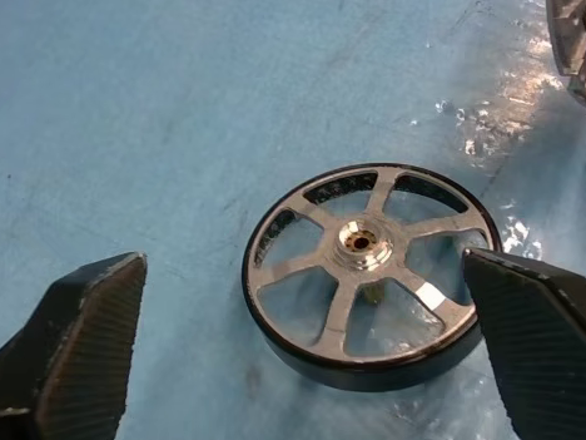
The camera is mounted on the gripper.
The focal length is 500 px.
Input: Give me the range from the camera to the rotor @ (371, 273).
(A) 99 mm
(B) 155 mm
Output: B
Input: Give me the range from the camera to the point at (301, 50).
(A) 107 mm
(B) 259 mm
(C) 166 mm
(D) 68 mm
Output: B
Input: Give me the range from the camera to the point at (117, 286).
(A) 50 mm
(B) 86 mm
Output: B
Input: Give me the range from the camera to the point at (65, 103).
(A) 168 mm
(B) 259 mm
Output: B
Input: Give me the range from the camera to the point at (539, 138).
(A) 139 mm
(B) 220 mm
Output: B
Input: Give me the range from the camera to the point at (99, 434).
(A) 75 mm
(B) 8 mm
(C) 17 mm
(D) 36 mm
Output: A
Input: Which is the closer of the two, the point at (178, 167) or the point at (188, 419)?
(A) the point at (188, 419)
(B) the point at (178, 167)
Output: A
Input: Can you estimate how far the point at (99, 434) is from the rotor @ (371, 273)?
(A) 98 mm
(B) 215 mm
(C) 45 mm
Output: A
